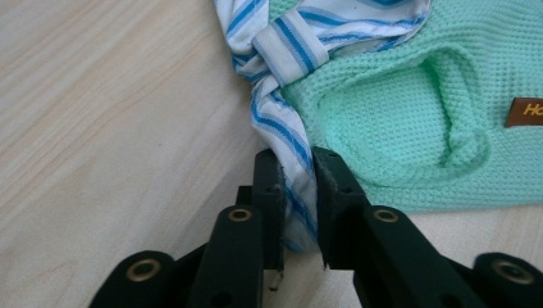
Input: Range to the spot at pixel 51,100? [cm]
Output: 12cm
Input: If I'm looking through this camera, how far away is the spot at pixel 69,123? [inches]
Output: 5in
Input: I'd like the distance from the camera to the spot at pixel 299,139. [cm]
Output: 9cm
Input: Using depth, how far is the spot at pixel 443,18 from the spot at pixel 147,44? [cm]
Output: 13cm
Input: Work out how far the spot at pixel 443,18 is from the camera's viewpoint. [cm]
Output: 12cm
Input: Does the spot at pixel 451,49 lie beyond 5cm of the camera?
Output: Yes
